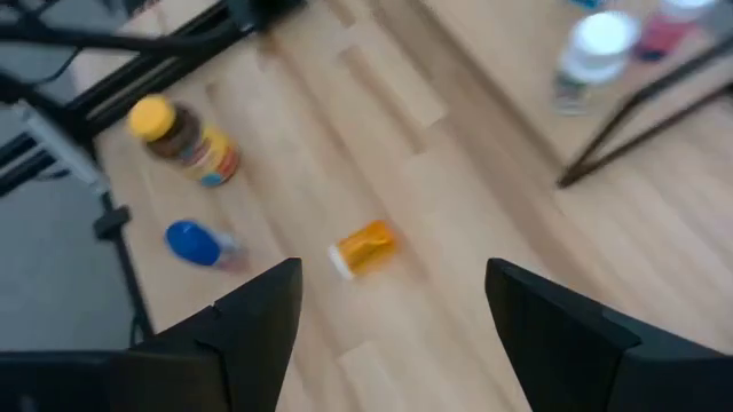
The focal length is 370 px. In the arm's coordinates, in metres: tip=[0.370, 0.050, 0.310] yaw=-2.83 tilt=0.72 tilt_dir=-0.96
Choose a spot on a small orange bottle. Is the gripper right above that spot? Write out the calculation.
Small orange bottle: at (364, 248)
Spot straight below the gripper: (447, 316)
Offset right in the image ~ -0.083 m
Offset up in the image ~ 0.071 m
Image right, in the arm's axes = (cos(yaw), sin(yaw)) = (cos(-2.83), sin(-2.83)) = (-0.952, -0.307)
Image up, in the arm's axes = (-sin(yaw), cos(yaw)) = (0.307, -0.952)
Move = offset right * image right + offset up * image up = -0.083 * (-0.952, -0.307) + 0.071 * (0.307, -0.952) = (0.101, -0.042) m
Goal = tip + move = (0.370, 0.050) + (0.101, -0.042) = (0.471, 0.008) m
Length of the move = sqrt(0.101**2 + (-0.042)**2) = 0.109 m
Lined up (within 0.02 m)? 0.109 >= 0.02, so no
